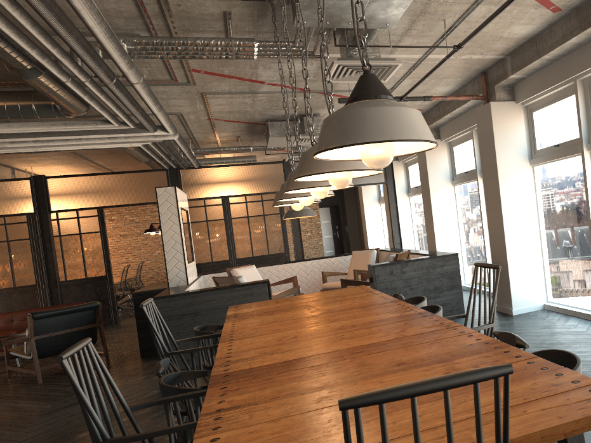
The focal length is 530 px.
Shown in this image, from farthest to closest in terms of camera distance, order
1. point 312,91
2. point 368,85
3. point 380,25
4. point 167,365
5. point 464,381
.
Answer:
point 312,91 → point 380,25 → point 167,365 → point 368,85 → point 464,381

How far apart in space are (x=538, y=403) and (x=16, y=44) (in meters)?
4.32

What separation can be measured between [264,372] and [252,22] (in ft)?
10.8

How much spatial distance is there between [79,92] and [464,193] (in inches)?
221

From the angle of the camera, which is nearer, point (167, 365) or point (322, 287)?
point (167, 365)

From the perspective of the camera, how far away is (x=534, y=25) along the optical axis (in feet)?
15.6

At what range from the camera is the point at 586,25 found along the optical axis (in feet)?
14.0

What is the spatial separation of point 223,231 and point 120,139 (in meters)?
4.43

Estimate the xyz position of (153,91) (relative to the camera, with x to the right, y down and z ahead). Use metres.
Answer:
(-1.50, -1.46, 6.76)

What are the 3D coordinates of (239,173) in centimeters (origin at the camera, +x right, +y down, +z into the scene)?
(-97, -89, 1069)

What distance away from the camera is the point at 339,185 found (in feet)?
7.18

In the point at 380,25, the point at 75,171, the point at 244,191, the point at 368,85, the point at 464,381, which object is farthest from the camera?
the point at 75,171

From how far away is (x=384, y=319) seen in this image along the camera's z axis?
119 inches

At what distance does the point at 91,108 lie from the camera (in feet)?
24.5

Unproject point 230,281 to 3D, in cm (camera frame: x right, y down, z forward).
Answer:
(-74, 74, 703)

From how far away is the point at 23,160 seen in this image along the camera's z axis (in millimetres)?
11031

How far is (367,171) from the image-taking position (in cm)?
233

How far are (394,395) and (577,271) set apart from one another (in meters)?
5.35

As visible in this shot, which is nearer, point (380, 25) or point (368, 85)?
point (368, 85)

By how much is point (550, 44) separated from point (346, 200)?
1249cm

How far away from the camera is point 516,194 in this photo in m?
6.14

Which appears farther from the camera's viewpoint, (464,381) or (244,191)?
(244,191)

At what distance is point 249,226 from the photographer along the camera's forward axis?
38.4ft
